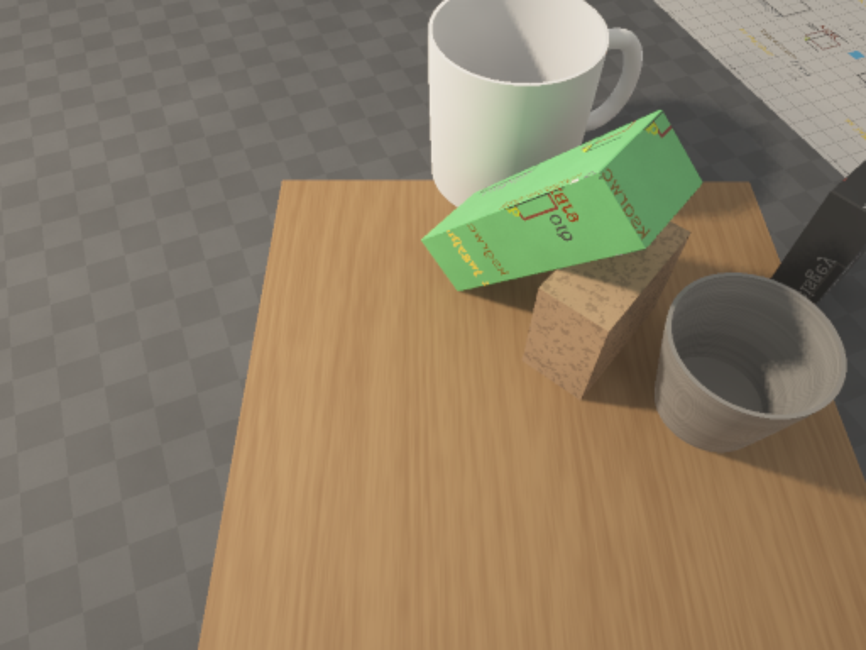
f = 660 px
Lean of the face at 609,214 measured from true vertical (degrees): 0
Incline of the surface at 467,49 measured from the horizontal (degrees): 89
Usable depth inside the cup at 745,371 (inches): 2
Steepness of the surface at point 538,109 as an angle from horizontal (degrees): 89
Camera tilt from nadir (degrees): 34
